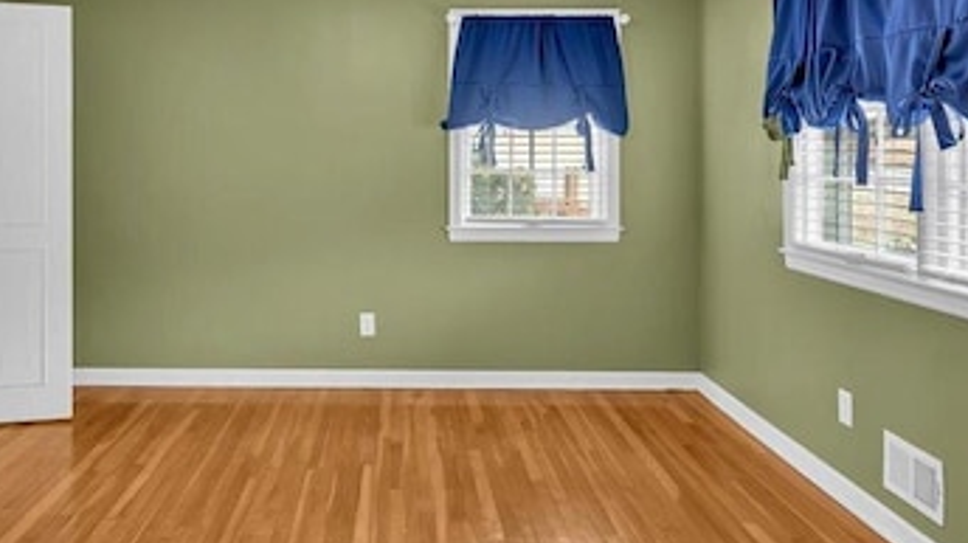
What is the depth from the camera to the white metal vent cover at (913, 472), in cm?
289.6
